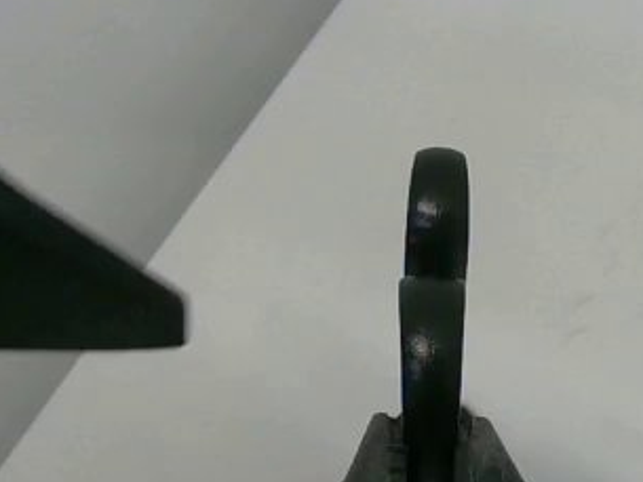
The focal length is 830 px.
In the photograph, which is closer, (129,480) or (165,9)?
(129,480)

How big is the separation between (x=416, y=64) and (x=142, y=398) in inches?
11.27

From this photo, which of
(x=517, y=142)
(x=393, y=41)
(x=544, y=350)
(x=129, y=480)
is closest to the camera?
(x=544, y=350)

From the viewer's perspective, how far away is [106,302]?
159 millimetres

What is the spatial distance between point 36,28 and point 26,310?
53.6cm

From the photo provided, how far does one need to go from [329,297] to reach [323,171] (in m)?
0.11

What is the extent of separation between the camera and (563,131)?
44.6 cm

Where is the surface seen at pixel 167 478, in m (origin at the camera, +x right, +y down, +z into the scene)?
(-0.090, 0.141, 0.496)

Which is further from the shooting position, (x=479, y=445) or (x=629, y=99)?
(x=629, y=99)

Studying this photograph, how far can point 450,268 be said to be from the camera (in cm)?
13.5

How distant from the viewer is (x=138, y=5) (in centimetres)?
68.0

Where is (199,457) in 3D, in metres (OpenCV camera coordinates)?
(-0.070, 0.127, 0.489)

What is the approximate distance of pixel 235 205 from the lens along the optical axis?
0.61 m

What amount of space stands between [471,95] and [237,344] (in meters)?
0.21

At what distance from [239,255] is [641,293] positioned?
0.29 meters

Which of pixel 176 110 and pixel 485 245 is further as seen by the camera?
pixel 176 110

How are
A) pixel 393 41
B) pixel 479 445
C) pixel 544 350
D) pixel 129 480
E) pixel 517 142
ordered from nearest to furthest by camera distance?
1. pixel 479 445
2. pixel 544 350
3. pixel 517 142
4. pixel 129 480
5. pixel 393 41

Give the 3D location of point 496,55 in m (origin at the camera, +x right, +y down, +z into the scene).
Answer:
(0.110, -0.116, 0.518)

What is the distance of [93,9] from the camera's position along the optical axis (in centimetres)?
66.2

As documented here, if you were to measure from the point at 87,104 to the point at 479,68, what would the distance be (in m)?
0.32

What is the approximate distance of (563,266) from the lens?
1.303 ft

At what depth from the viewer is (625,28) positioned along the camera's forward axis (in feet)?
1.51

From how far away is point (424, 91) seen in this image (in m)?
0.54
